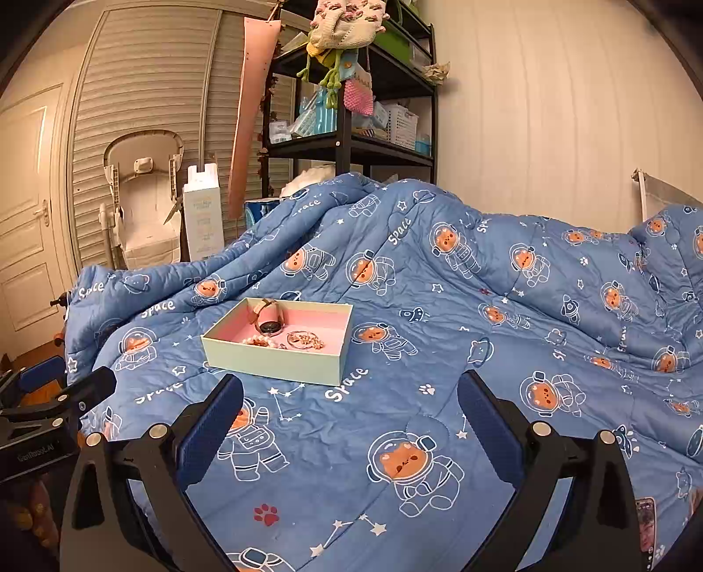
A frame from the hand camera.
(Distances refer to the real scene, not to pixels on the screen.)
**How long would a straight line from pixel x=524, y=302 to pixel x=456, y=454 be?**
Roughly 0.407 m in a straight line.

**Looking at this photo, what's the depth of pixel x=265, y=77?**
About 0.826 m from the camera.

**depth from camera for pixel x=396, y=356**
It's roughly 0.392 m from the lens.

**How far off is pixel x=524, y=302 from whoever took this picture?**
I'd say 0.501 m.

